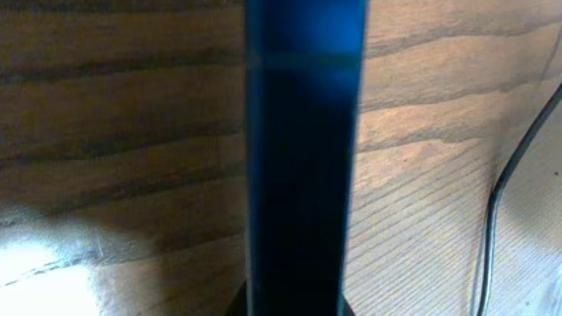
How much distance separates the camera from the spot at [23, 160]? 0.085 meters.
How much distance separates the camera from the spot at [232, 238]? 0.126 meters.
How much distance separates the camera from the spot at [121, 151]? 0.097 meters.
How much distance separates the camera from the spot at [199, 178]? 0.112 meters.
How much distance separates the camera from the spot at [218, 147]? 0.112 meters.
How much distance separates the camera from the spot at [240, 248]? 0.129 meters.
